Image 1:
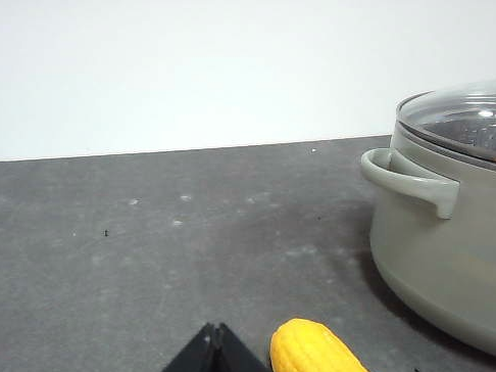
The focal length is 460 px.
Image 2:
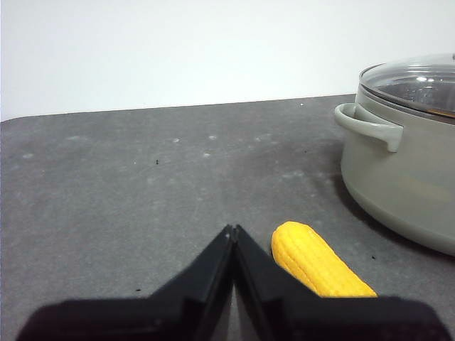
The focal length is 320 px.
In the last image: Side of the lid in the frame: right.
